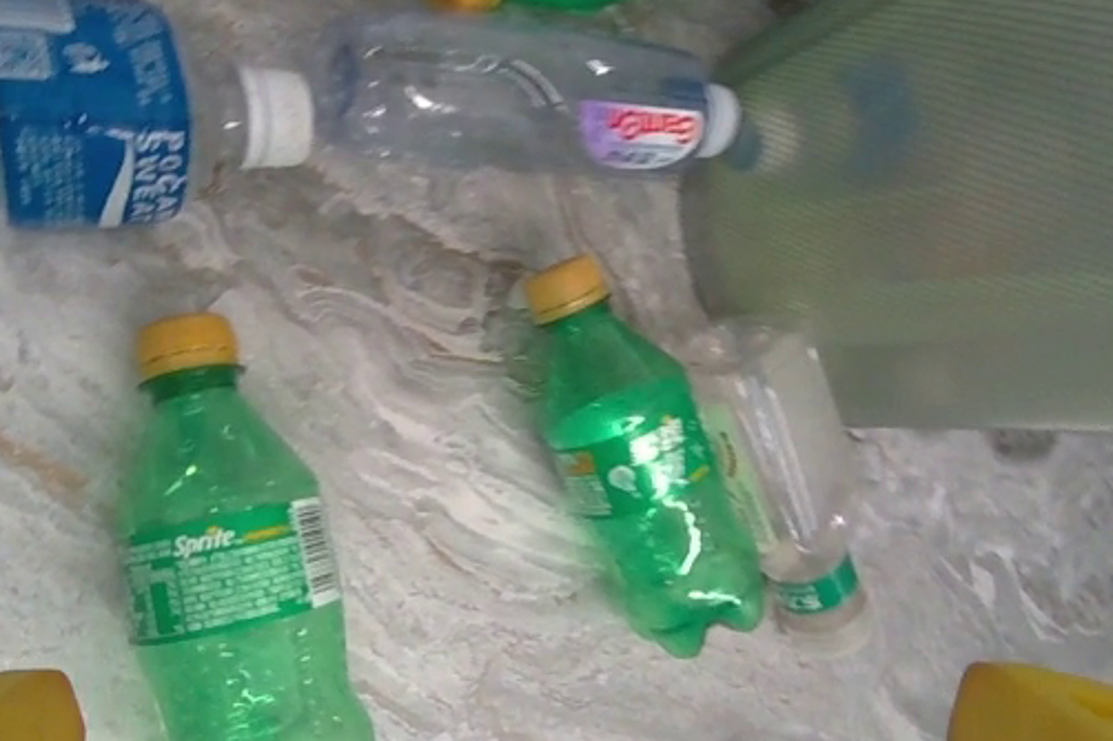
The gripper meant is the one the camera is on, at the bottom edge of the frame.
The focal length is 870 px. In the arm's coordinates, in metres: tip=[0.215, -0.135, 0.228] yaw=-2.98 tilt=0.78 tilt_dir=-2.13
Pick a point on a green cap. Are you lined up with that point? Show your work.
Green cap: pixel (817, 589)
Spot straight below the gripper: (168, 580)
Gap right in the image ≈ 0.282 m
Gap up in the image ≈ -0.020 m
Image right, in the arm's axes = (cos(yaw), sin(yaw)) = (cos(-2.98), sin(-2.98)) = (-0.987, -0.161)
Image up, in the arm's axes = (-sin(yaw), cos(yaw)) = (0.161, -0.987)
Move = gap right * image right + gap up * image up = 0.282 * (-0.987, -0.161) + (-0.020) * (0.161, -0.987) = (-0.282, -0.026) m
Goal = tip + move = (0.215, -0.135) + (-0.282, -0.026) = (-0.067, -0.161) m
Length of the move = sqrt((-0.282)^2 + (-0.026)^2) = 0.283 m
Lined up (within 0.02 m)? 0.283 >= 0.02, so no
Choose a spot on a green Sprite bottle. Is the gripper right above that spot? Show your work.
Green Sprite bottle: pixel (233, 633)
Spot straight below the gripper: (168, 580)
Gap right in the image ≈ 0.016 m
Gap up in the image ≈ -0.014 m
Image right, in the arm's axes = (cos(yaw), sin(yaw)) = (cos(-2.98), sin(-2.98)) = (-0.987, -0.161)
Image up, in the arm's axes = (-sin(yaw), cos(yaw)) = (0.161, -0.987)
Move = gap right * image right + gap up * image up = 0.016 * (-0.987, -0.161) + (-0.014) * (0.161, -0.987) = (-0.018, 0.011) m
Goal = tip + move = (0.215, -0.135) + (-0.018, 0.011) = (0.197, -0.124) m
Length of the move = sqrt((-0.018)^2 + 0.011^2) = 0.021 m
Lined up (within 0.02 m)? 0.021 >= 0.02, so no
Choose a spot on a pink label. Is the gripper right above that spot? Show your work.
Pink label: pixel (641, 134)
Spot straight below the gripper: (168, 580)
Gap right in the image ≈ 0.168 m
Gap up in the image ≈ 0.162 m
Image right, in the arm's axes = (cos(yaw), sin(yaw)) = (cos(-2.98), sin(-2.98)) = (-0.987, -0.161)
Image up, in the arm's axes = (-sin(yaw), cos(yaw)) = (0.161, -0.987)
Move = gap right * image right + gap up * image up = 0.168 * (-0.987, -0.161) + 0.162 * (0.161, -0.987) = (-0.140, -0.187) m
Goal = tip + move = (0.215, -0.135) + (-0.140, -0.187) = (0.075, -0.322) m
Length of the move = sqrt((-0.140)^2 + (-0.187)^2) = 0.234 m
Lined up (within 0.02 m)? 0.234 >= 0.02, so no
